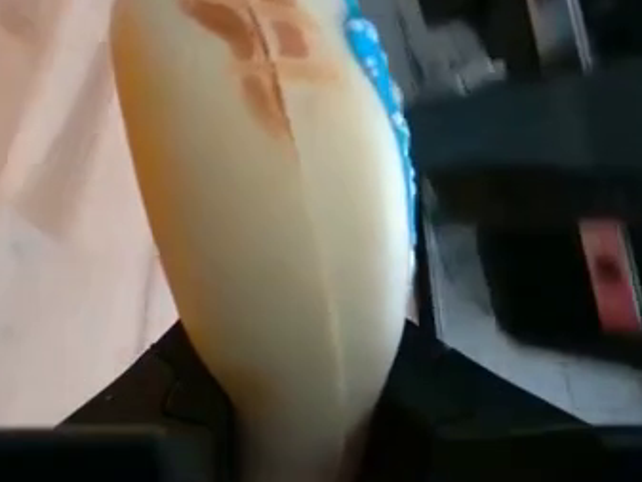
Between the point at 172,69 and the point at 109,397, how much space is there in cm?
3.5

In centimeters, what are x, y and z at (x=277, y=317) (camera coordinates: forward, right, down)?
(6.8, -0.5, 0.8)

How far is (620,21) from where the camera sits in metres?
0.13

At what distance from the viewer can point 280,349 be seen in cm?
7.0

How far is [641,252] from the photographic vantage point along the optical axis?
0.14 m

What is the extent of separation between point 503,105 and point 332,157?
0.05 metres

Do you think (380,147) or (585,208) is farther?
(585,208)

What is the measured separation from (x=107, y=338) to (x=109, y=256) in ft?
0.14

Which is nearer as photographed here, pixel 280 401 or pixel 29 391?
pixel 280 401

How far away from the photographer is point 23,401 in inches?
9.61

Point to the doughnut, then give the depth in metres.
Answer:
[275,181], 0.066 metres

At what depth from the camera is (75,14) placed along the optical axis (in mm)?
330

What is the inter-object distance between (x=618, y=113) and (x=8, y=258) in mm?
237

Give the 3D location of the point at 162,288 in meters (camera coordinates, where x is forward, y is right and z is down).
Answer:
(0.334, -0.087, 0.026)

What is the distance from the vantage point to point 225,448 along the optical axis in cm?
7.0

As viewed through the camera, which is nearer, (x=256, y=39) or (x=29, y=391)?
(x=256, y=39)

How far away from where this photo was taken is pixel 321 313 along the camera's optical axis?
2.70 inches

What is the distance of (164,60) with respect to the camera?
6.3 cm
